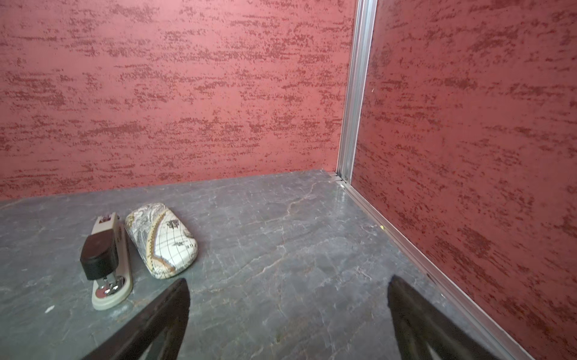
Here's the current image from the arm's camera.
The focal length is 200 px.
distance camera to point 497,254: 0.251 meters
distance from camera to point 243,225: 0.357 meters
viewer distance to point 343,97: 0.514 meters
